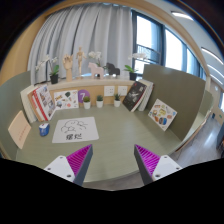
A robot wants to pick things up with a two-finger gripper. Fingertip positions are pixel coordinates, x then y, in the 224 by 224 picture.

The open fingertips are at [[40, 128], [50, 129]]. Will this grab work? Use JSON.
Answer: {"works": true}

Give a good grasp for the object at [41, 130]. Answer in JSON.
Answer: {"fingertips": [[38, 132], [49, 131]]}

